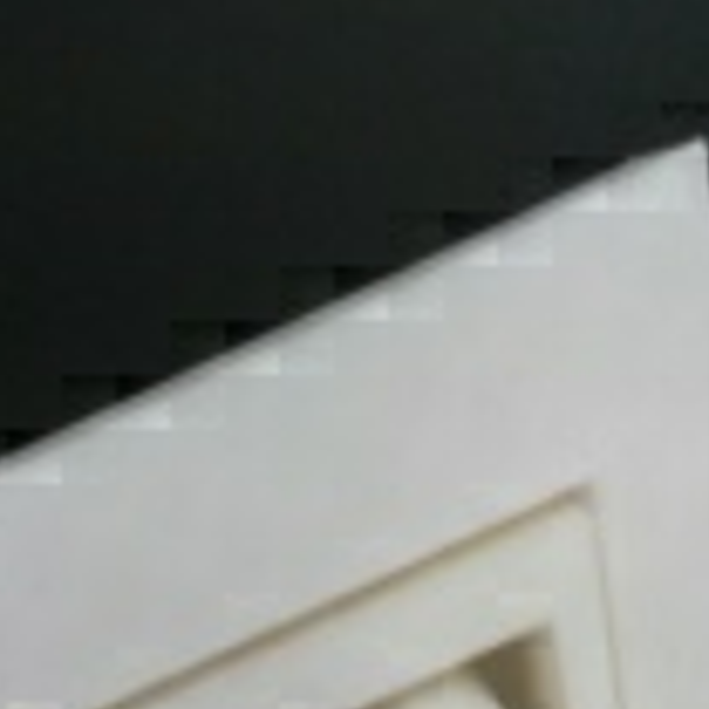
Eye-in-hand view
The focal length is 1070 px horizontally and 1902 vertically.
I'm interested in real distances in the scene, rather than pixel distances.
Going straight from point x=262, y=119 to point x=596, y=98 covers 50 mm.
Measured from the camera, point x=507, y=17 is 165 mm away.
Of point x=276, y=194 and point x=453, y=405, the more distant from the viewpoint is point x=276, y=194.
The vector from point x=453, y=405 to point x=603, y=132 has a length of 45 mm.
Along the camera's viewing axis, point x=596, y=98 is 166 mm out.
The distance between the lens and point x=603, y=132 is 167 mm.
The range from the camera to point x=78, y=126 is 160 mm.
